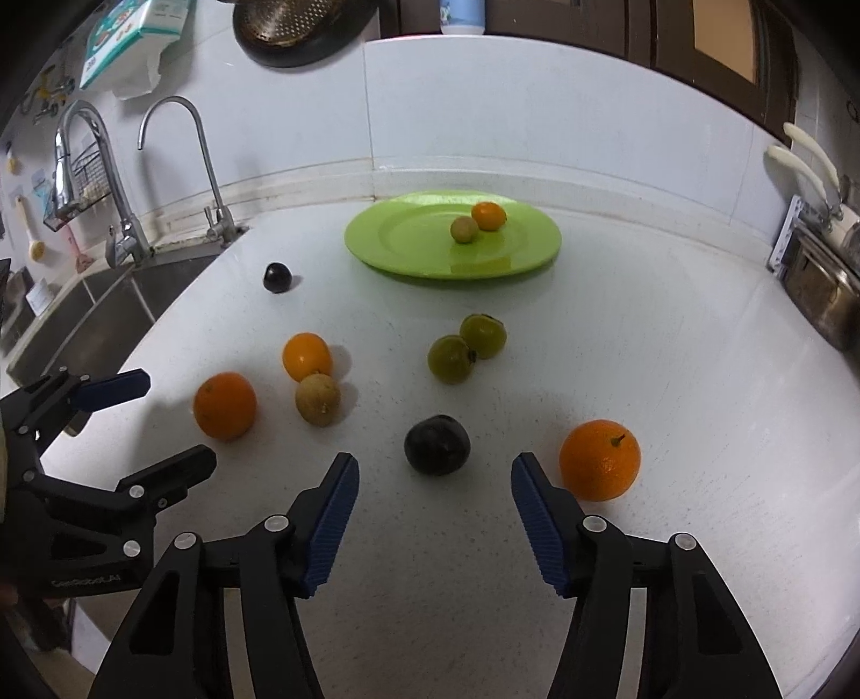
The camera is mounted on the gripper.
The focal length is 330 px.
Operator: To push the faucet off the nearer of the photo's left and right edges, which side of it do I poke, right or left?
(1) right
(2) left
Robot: 1
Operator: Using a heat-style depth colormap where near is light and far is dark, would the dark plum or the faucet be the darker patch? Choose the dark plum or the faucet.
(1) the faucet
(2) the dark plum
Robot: 1
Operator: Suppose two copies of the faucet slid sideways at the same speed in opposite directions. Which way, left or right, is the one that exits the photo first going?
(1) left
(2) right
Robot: 1
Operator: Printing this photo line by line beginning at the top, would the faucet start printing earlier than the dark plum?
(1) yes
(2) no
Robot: 1
